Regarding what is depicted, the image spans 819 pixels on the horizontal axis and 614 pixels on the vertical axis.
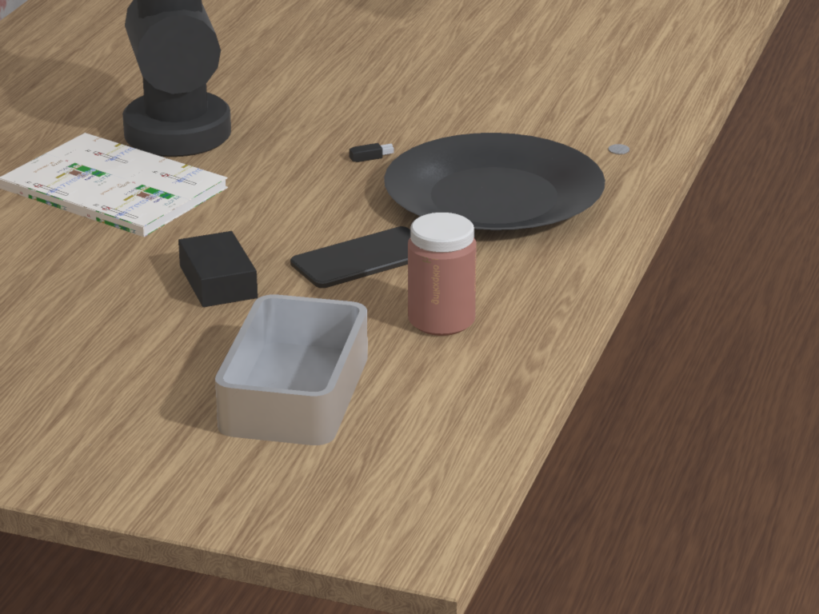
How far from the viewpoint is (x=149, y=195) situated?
253.4 centimetres

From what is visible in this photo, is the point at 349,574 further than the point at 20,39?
No

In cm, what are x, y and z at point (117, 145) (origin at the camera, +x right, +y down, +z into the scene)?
(-35.1, -19.4, 265.3)

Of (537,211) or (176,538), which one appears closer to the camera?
(176,538)

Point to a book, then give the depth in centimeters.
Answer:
[113,184], 256.0 centimeters

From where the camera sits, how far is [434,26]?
301.3cm

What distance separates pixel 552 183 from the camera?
2.579 m

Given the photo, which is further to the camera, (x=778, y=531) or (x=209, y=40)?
(x=778, y=531)

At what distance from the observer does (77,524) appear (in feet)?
6.529

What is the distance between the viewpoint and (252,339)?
7.230 ft

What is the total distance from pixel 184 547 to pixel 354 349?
0.306 meters

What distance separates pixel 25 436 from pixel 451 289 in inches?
17.87

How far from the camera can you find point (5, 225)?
98.34 inches

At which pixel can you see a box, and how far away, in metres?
[217,269], 2.335 metres

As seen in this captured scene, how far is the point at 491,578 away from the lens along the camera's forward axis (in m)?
3.137

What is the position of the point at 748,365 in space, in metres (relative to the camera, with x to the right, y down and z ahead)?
(0.559, 0.097, 3.649)

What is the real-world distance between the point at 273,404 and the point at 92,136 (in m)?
0.709

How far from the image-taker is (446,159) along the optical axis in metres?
2.620

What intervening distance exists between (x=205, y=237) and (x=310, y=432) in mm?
384
